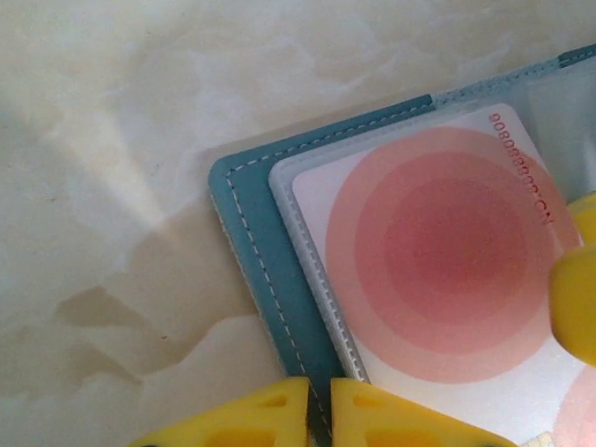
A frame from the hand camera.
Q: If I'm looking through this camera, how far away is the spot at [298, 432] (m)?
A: 0.067
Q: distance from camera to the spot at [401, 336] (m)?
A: 0.092
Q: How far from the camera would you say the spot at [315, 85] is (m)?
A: 0.109
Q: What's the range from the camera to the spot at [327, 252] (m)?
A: 0.092
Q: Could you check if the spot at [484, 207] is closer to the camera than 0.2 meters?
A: yes
